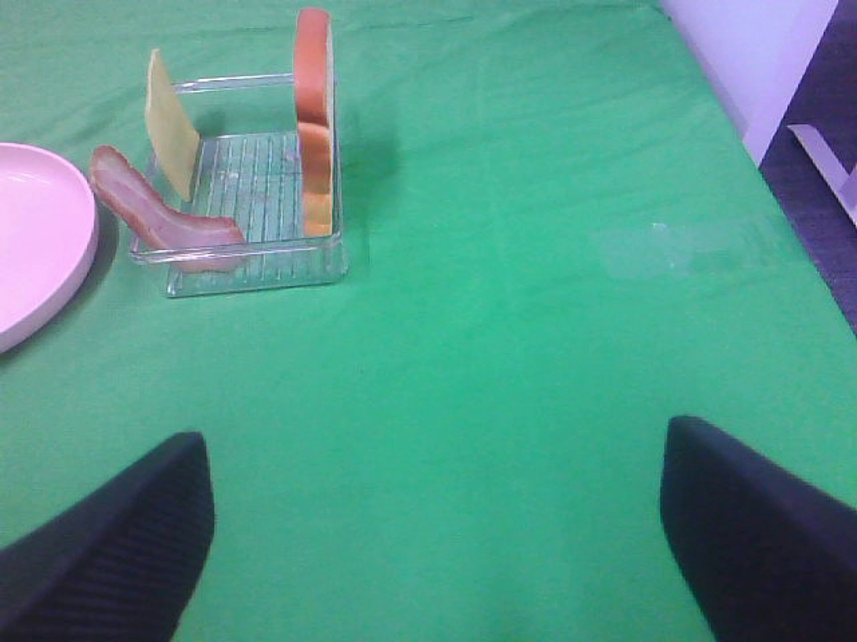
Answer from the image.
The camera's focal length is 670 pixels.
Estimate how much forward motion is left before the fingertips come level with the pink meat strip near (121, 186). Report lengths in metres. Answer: 0.31 m
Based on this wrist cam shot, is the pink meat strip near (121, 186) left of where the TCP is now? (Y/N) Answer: Y
